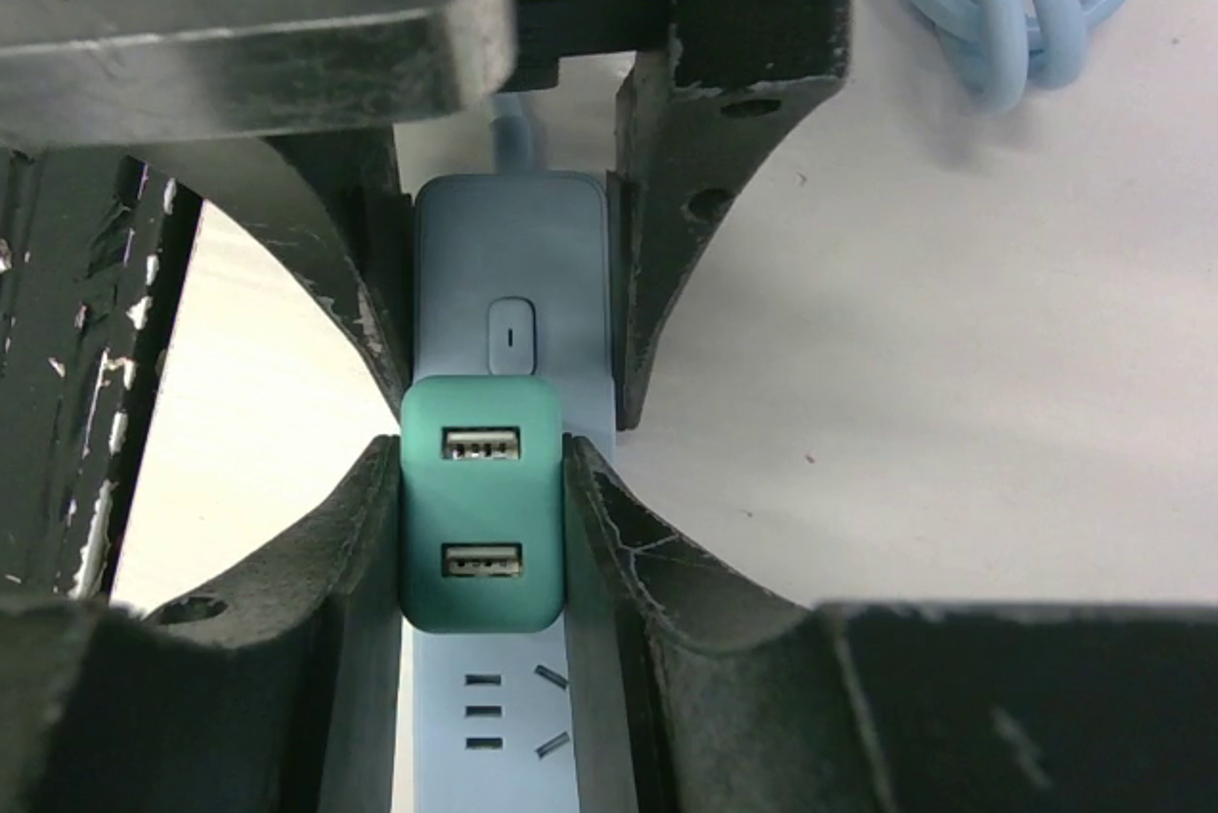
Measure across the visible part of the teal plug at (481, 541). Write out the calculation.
Real size: about 3.9 cm
Opposite edges: (481, 375), (481, 632)
Size in the image = 632 - 375 = 257 px
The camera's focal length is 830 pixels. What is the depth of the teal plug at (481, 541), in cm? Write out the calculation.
Distance = focal length * real size / size in the image = 830 * 3.9 / 257 = 12.6 cm
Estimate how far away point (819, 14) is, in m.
0.10
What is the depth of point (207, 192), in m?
0.12
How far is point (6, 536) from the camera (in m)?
0.23
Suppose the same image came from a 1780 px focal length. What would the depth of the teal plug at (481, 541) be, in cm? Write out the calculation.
Distance = focal length * real size / size in the image = 1780 * 3.9 / 257 = 27.0 cm
